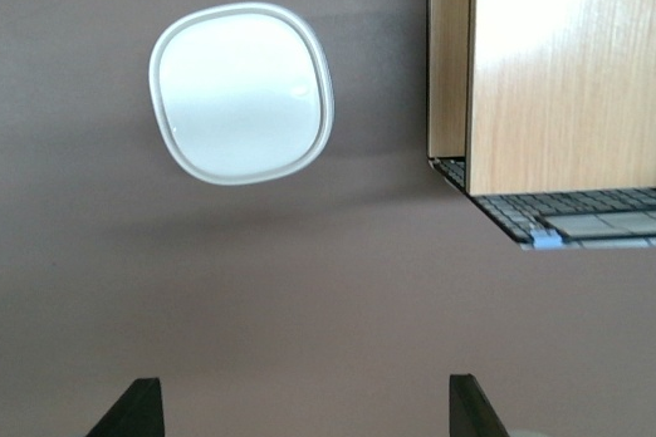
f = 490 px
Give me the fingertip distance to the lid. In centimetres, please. approximately 25 centimeters
